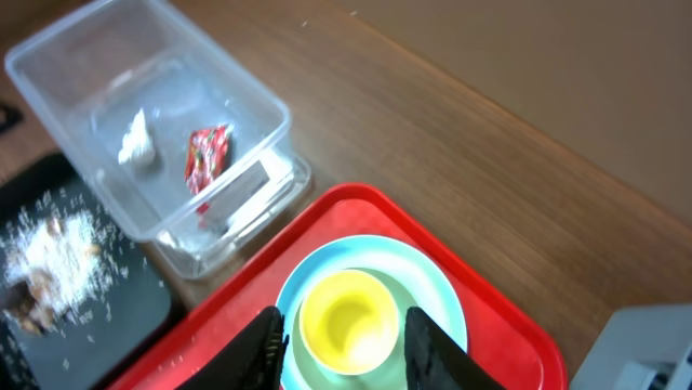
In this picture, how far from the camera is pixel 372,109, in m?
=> 0.470m.
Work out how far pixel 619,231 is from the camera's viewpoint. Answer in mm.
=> 385mm.
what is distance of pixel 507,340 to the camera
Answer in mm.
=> 340mm.
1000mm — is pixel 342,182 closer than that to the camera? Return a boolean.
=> True
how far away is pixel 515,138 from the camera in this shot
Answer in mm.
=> 441mm.
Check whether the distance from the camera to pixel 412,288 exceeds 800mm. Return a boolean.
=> False
